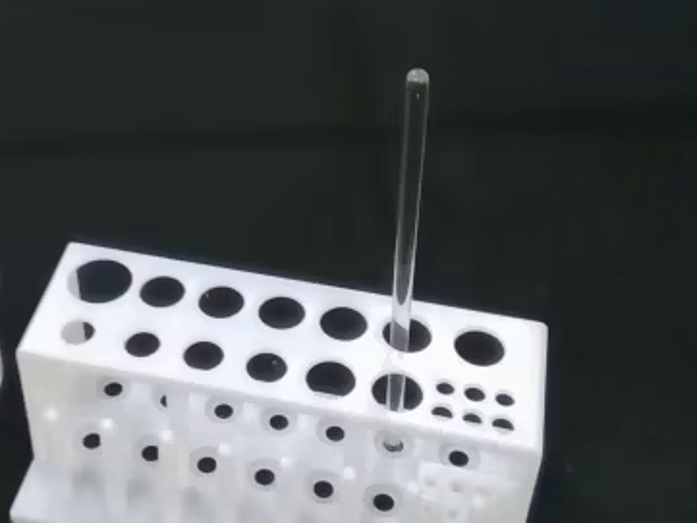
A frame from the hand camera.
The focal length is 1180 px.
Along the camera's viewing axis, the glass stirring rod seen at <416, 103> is 41.7 cm out.
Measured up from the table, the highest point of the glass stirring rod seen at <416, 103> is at 24.3 cm.
